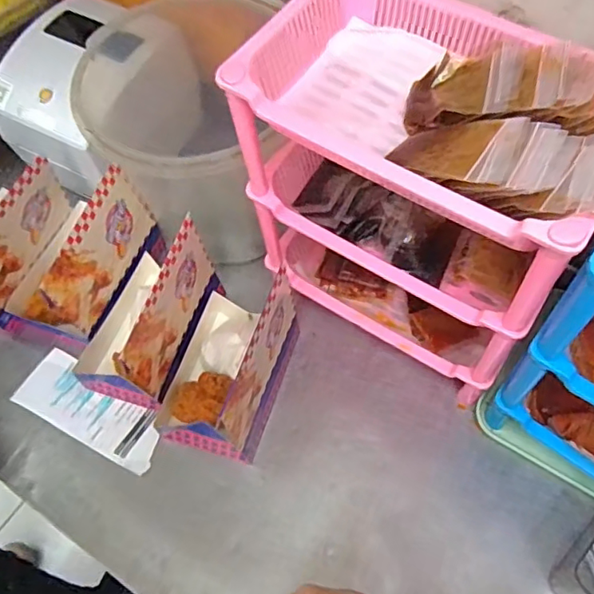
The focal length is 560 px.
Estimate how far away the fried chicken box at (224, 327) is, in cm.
60.4
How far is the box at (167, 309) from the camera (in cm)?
63.1
